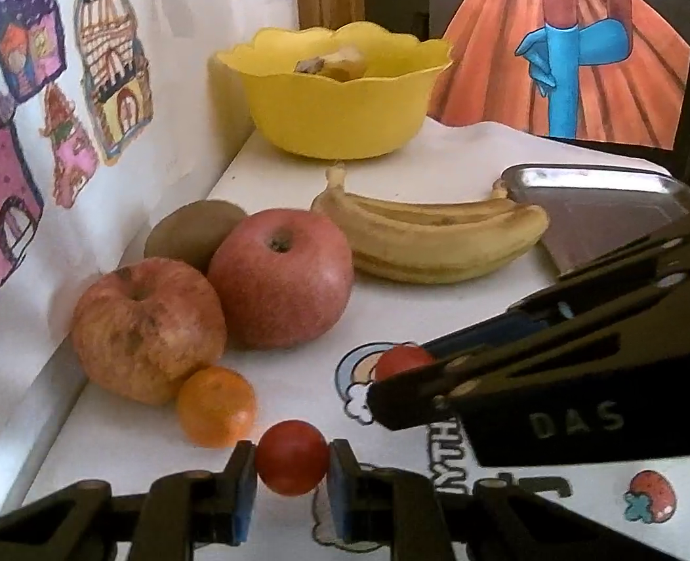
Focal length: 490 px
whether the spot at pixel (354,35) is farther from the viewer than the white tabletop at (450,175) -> Yes
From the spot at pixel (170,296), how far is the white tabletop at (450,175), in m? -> 0.311 m
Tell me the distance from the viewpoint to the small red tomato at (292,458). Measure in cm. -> 13.3 cm
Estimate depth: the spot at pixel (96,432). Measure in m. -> 0.188 m
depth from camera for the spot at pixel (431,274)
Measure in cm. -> 26.8 cm
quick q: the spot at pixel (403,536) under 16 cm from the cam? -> Yes
